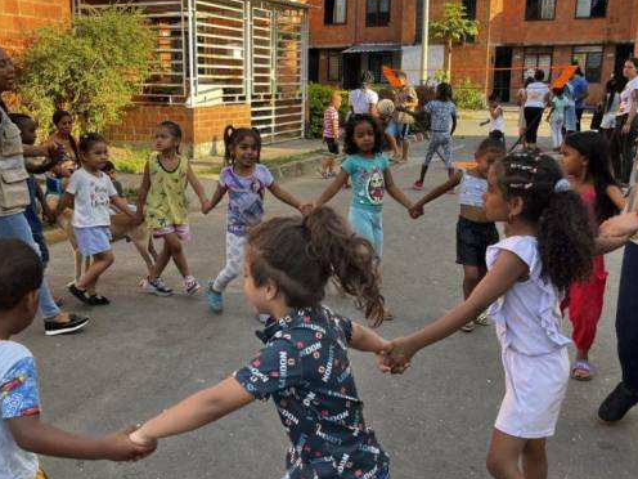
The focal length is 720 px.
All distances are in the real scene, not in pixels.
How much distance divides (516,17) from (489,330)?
39915mm

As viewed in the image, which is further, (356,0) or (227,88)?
(356,0)

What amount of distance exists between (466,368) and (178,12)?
1107 centimetres

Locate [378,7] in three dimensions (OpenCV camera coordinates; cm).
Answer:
(366, -1431, 4481)

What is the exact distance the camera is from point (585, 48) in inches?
1596

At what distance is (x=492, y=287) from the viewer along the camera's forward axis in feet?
8.56

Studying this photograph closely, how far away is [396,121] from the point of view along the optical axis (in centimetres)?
1632

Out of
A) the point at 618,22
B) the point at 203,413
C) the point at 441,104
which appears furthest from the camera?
the point at 618,22

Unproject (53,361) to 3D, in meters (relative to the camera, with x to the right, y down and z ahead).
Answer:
(-1.68, 0.77, 4.47)

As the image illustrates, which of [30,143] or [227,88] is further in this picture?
[227,88]

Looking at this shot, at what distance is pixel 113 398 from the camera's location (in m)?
3.97

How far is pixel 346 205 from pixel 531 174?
24.4 feet

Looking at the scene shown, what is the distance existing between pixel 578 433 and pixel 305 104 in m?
15.9

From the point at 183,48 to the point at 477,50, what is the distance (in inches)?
1215

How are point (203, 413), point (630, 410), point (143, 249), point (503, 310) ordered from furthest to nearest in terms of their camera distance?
point (143, 249) > point (630, 410) > point (503, 310) > point (203, 413)

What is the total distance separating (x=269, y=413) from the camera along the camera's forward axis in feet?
12.6

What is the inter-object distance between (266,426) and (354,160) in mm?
2482

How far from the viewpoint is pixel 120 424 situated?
12.1 feet

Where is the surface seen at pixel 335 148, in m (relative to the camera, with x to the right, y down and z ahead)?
(0.31, -1.79, 14.28)

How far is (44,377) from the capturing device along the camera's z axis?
422cm

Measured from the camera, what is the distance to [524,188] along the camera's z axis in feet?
8.75

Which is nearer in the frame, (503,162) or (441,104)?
(503,162)

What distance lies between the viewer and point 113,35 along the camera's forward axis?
38.4ft
